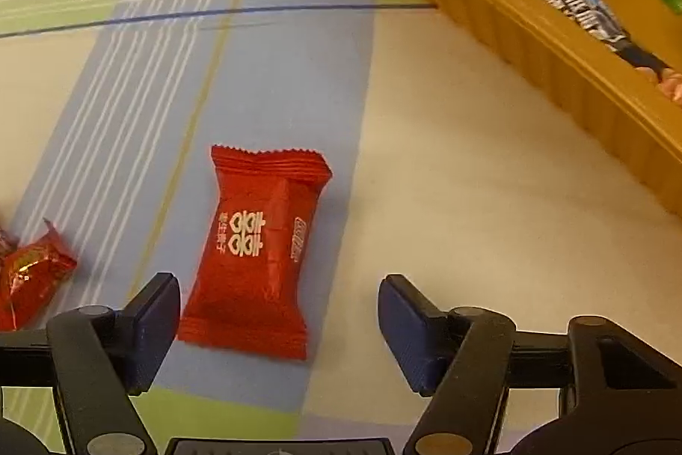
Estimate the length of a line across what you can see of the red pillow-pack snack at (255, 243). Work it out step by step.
True span ≈ 6.3 cm
Edges: (241, 350), (268, 152)
Apparent span = √((268 - 241)² + (350 - 152)²) = 200 px
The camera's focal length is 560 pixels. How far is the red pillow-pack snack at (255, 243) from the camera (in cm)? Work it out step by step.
Distance = focal length · true span / apparent span = 560 · 6.3 / 200 = 17.6 cm
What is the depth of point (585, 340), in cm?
7.8
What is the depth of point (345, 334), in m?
0.17
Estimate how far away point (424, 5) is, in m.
0.24
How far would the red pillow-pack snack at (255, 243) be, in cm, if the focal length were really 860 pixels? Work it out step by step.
Distance = focal length · true span / apparent span = 860 · 6.3 / 200 = 27.1 cm
